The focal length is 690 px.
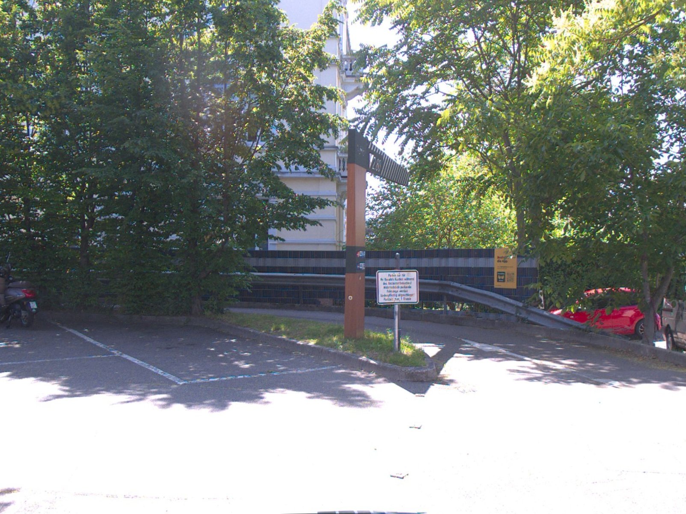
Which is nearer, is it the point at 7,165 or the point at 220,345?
the point at 220,345

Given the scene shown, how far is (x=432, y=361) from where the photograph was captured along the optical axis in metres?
9.56

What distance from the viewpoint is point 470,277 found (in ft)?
53.3

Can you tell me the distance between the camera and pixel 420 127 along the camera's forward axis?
18.7 meters

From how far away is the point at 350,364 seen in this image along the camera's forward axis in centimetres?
979

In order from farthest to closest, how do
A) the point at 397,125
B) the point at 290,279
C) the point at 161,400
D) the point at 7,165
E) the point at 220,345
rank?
the point at 290,279, the point at 397,125, the point at 7,165, the point at 220,345, the point at 161,400

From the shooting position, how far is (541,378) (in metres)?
9.03

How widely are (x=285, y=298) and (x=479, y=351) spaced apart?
782 centimetres

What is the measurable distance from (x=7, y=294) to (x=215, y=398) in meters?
7.36

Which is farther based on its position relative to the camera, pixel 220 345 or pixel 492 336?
pixel 492 336

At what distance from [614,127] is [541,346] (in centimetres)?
365

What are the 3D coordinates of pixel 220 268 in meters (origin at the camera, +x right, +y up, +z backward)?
(-2.54, -0.22, -14.28)

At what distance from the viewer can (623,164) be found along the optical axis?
12.4 metres

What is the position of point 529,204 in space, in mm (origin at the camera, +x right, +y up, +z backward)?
(3642, 970, -13567)

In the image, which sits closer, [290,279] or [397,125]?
[397,125]

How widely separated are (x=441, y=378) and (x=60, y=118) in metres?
8.96

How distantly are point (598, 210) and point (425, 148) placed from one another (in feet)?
24.1

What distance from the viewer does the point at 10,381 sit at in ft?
27.5

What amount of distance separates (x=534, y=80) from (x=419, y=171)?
10.0 m

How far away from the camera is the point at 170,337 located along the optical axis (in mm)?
12476

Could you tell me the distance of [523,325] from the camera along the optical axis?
1391cm

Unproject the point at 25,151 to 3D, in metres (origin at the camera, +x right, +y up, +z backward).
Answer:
(-5.91, 1.87, -12.82)

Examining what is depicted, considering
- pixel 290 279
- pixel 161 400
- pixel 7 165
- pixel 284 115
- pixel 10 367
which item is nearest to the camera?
pixel 161 400
